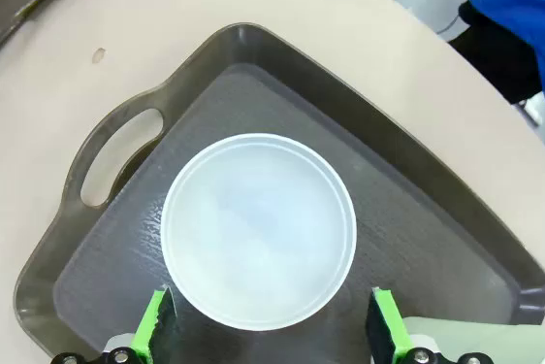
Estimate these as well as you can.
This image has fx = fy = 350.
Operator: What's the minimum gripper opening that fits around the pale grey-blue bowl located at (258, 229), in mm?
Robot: 114 mm
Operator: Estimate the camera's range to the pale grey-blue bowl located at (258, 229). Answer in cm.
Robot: 24.3 cm
